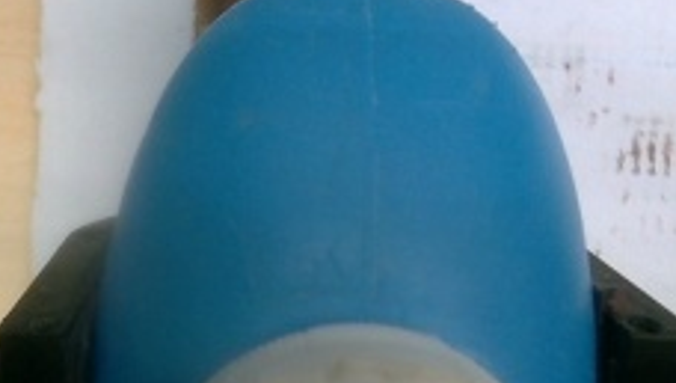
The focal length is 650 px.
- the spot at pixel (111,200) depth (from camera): 46.1 cm
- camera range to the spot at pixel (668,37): 48.5 cm
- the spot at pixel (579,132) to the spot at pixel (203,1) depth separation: 17.9 cm
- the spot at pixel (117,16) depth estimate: 44.8 cm
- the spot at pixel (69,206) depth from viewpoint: 46.0 cm
